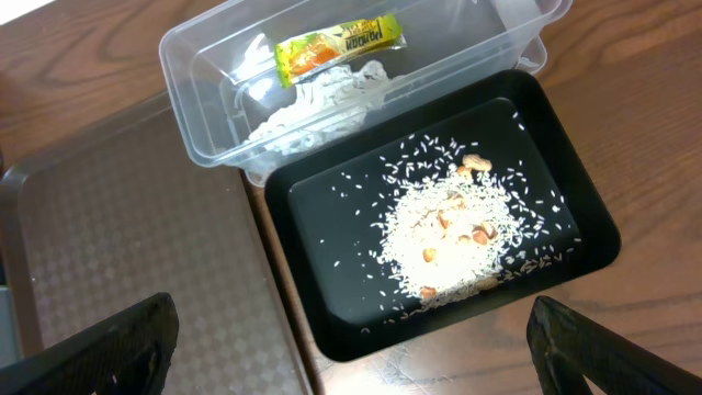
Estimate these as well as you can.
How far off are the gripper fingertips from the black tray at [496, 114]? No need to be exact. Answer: Around 13 inches to the black tray at [496, 114].
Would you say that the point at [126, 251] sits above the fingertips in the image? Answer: Yes.
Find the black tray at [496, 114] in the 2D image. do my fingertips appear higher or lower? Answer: The fingertips are lower in the 2D image.
